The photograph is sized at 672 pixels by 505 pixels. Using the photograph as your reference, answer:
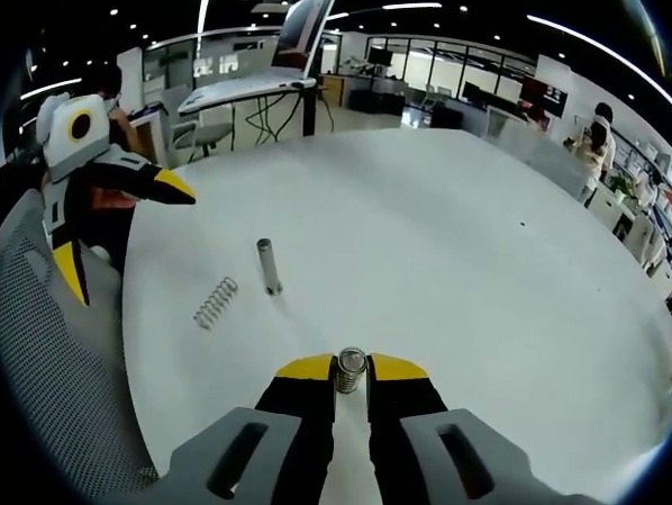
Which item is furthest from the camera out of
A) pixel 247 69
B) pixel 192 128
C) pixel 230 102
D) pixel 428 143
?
pixel 247 69

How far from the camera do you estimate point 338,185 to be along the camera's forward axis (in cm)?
36.7

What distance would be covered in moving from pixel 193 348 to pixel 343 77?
4.757 meters

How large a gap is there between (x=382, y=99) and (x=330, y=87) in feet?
3.292

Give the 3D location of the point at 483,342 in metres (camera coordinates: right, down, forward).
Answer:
(0.138, 0.085, 0.181)

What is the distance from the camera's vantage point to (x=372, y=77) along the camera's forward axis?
3629 mm

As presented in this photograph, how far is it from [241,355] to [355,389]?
0.091 meters

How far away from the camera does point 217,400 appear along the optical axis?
0.442ft

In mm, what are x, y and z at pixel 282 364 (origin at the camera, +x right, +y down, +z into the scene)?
(-41, 85, 164)

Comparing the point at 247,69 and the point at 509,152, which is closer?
the point at 509,152

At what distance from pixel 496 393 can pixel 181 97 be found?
2509 millimetres

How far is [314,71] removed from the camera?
1.194ft

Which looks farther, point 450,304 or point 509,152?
point 509,152

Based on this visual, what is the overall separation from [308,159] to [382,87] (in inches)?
180.81

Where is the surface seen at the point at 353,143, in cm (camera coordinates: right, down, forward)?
(4.1, -26.2, 53.2)

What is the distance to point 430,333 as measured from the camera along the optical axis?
0.622ft

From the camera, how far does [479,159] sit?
0.594m

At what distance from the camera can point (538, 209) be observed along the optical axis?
41.1 cm

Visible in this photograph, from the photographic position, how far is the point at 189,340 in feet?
0.545

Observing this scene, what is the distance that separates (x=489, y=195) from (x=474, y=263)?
0.829 feet

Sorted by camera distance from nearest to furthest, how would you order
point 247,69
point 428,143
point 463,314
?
point 463,314 → point 428,143 → point 247,69

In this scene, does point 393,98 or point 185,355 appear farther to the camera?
point 393,98

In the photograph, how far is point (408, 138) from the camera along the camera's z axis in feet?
2.028
